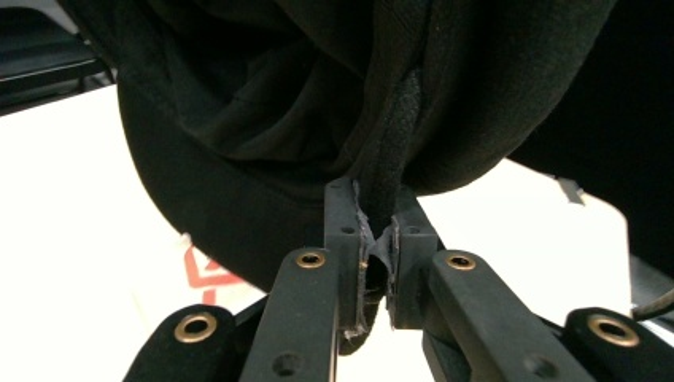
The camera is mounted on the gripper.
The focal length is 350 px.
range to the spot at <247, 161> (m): 0.19
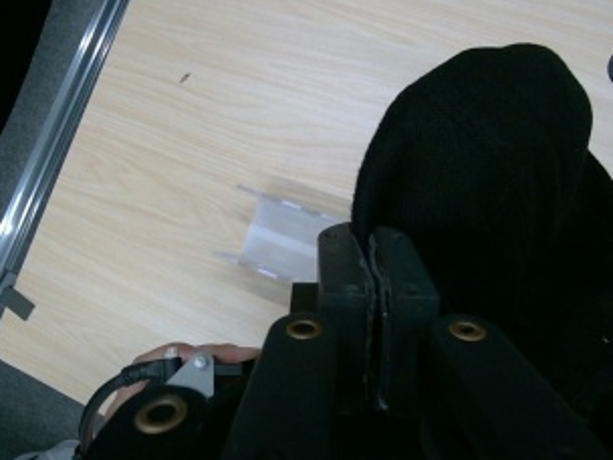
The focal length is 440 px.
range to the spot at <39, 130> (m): 1.27
